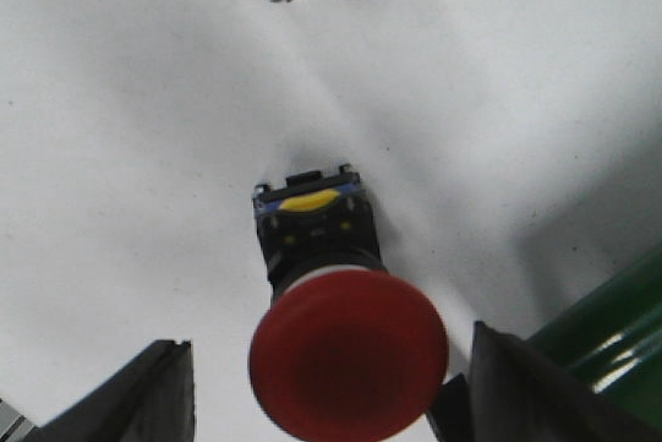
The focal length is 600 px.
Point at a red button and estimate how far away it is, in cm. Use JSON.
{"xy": [348, 358], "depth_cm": 11.1}
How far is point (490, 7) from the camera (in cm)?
16.4
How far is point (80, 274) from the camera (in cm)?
18.0
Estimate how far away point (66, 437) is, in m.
0.079
